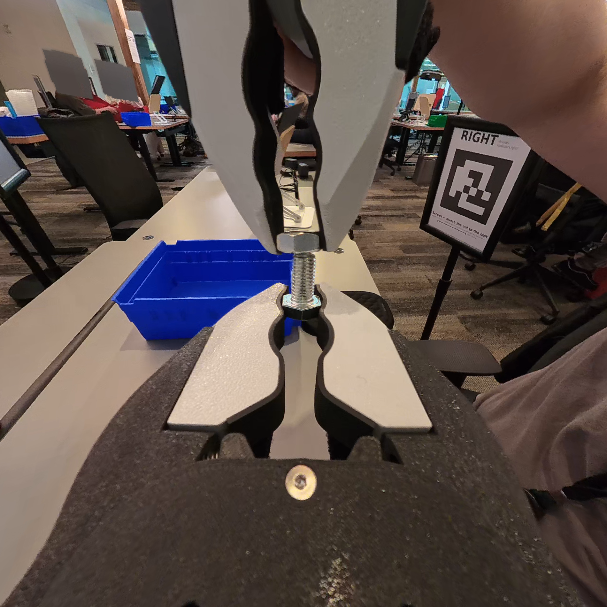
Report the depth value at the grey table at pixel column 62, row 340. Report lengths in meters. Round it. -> 0.46 m
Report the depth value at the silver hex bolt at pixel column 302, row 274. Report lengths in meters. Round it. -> 0.10 m
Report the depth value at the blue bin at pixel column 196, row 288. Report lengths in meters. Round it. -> 0.59 m
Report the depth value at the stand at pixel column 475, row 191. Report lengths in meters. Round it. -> 0.66 m
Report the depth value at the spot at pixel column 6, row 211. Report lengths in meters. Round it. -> 2.67 m
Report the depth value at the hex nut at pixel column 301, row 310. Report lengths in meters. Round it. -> 0.11 m
